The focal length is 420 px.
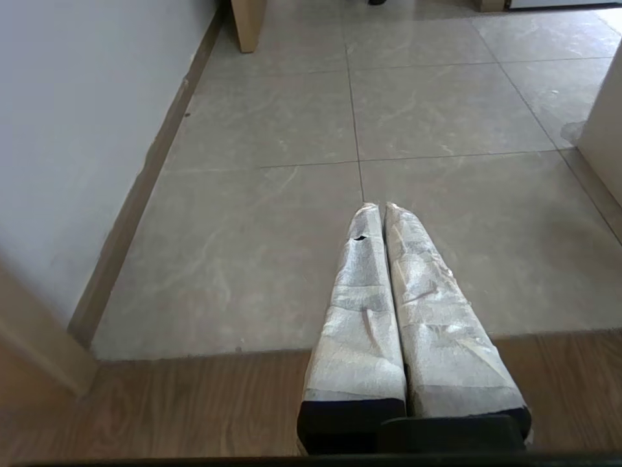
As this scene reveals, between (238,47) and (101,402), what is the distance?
1.609m

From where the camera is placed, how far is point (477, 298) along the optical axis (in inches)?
34.85

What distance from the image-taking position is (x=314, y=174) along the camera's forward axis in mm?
1232

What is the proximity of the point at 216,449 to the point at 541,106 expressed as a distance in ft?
4.639

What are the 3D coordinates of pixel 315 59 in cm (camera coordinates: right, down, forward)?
(2.3, -72.8, 177.6)

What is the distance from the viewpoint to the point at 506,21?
6.305ft

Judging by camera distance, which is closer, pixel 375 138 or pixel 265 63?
pixel 375 138

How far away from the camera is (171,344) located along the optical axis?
0.878m

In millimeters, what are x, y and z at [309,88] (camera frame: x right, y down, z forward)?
(-3, -547, 1606)

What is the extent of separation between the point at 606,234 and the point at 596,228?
26 mm

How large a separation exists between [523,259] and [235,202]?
2.455ft

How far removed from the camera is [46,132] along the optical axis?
818 millimetres

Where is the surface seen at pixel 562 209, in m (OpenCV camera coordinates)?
(0.653, -0.063, 1.043)

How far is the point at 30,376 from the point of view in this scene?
0.733m

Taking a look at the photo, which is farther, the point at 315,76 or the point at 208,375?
the point at 315,76

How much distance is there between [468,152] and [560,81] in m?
0.610

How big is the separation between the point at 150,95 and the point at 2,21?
0.560 metres

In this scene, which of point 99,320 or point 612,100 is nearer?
point 99,320

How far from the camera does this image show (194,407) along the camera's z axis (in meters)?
0.779

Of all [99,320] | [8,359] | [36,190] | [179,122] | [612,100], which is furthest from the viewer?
[179,122]

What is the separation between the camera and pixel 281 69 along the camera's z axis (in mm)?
1740

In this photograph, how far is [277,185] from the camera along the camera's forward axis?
120.8cm

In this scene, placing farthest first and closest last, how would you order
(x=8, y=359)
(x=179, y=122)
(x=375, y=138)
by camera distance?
(x=179, y=122), (x=375, y=138), (x=8, y=359)
